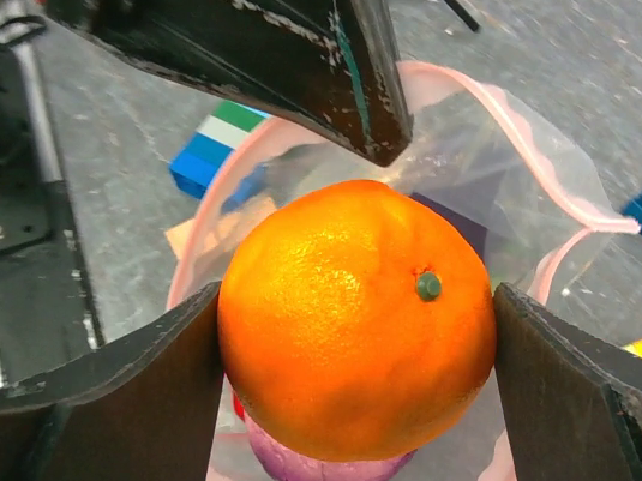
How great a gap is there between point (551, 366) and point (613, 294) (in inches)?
13.83

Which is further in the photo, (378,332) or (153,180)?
(153,180)

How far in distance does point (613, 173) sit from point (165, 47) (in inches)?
17.15

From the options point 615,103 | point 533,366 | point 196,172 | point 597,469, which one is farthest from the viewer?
point 615,103

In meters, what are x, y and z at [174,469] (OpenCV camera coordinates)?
(-0.028, 0.045, 0.105)

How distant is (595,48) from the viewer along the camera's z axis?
50.5 centimetres

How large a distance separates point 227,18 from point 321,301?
0.067 meters

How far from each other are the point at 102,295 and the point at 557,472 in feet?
1.176

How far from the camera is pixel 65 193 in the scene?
0.426m

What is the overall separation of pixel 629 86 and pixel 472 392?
48.6 centimetres

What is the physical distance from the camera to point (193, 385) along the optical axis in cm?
11.6

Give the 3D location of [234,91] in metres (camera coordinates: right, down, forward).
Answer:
(-0.021, -0.037, 0.131)

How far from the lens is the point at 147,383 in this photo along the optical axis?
0.302 ft

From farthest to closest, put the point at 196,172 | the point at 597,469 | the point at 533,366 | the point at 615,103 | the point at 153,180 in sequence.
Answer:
the point at 615,103, the point at 153,180, the point at 196,172, the point at 533,366, the point at 597,469

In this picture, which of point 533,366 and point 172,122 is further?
point 172,122

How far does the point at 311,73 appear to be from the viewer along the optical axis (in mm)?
125

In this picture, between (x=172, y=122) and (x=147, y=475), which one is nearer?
(x=147, y=475)

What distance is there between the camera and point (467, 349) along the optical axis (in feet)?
0.394

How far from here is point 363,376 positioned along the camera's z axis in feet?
0.366

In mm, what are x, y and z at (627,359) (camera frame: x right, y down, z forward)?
(53, 21, 86)

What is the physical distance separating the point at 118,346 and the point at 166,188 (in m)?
0.344

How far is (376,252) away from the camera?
0.389 feet

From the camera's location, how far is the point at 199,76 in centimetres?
12.7
